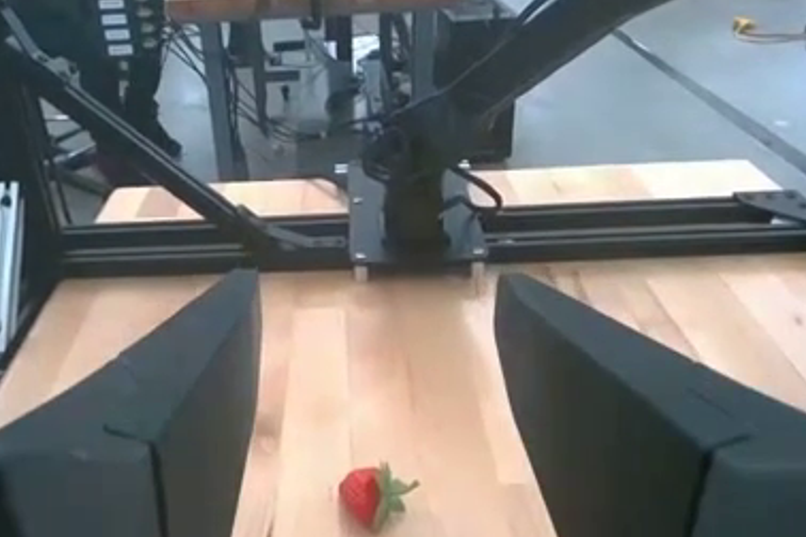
Estimate how far from the lens the strawberry seen at (x=369, y=495) is. Measure in meters.
0.410
